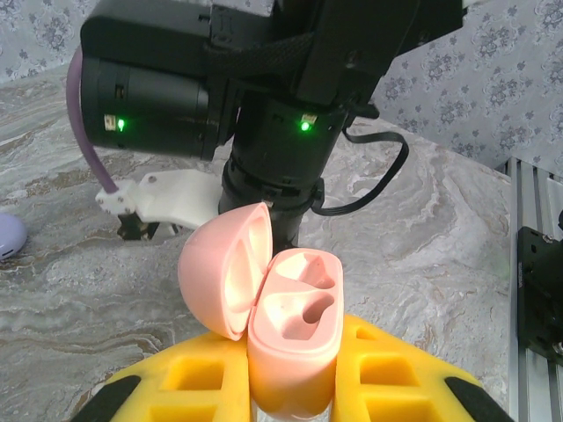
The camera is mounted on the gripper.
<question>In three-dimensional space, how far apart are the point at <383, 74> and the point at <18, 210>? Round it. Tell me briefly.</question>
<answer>Roughly 37 centimeters.</answer>
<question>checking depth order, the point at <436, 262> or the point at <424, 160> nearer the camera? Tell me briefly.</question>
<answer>I'd say the point at <436, 262>.</answer>
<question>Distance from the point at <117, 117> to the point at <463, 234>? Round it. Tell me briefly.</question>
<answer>About 44 centimeters, straight-line.</answer>
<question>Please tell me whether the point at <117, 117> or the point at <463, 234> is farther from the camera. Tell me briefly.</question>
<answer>That would be the point at <463, 234>.</answer>
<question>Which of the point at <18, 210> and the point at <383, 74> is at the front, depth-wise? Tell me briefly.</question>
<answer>The point at <383, 74> is nearer.</answer>
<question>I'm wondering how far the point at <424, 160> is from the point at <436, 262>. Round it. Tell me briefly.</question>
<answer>My estimate is 22 centimeters.</answer>
